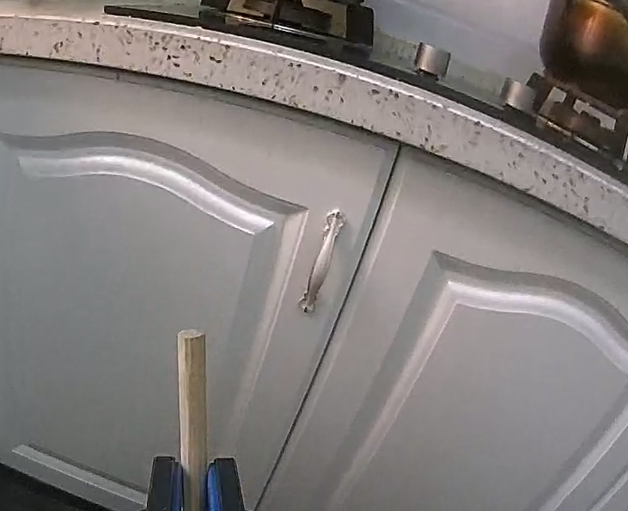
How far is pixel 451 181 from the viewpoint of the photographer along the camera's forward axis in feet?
1.506

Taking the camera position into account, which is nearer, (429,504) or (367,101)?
(367,101)

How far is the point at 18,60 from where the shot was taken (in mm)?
437

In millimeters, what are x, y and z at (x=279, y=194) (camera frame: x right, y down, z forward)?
(-30, -55, 482)

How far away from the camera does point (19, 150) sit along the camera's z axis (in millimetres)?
481

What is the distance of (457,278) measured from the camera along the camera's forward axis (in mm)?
500

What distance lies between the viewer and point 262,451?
2.061 feet

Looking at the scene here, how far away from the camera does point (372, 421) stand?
585 mm

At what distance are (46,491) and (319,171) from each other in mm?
703

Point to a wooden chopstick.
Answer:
[193, 408]

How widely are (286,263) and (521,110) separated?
303 mm

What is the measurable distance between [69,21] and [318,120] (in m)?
0.234

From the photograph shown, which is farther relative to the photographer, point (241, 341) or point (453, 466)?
point (453, 466)

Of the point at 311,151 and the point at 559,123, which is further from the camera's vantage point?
the point at 559,123

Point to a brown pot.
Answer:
(614,46)

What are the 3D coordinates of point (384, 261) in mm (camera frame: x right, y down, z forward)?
(67, 4, 501)

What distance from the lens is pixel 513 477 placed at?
600 millimetres

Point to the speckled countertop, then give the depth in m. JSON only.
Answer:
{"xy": [43, 33], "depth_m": 0.406}

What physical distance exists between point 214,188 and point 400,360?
0.257 m

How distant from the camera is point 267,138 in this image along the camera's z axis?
1.505ft
